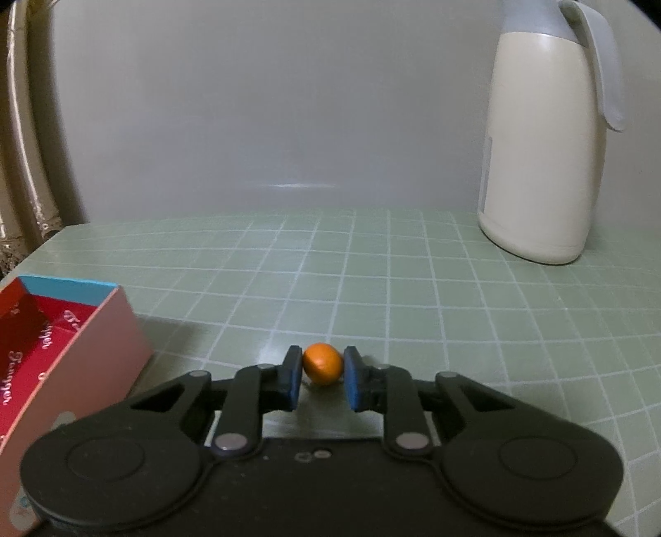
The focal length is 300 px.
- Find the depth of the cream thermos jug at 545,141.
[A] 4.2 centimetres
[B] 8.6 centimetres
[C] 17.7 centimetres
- C
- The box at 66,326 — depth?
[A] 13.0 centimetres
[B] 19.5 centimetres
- B
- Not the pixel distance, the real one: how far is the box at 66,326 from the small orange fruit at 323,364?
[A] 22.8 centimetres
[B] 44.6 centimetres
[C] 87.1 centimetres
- A
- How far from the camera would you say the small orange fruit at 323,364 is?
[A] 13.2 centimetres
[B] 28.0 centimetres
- A
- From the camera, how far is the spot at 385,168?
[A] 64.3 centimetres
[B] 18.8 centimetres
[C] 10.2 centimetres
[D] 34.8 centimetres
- D
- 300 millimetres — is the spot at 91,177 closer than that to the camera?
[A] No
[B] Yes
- A
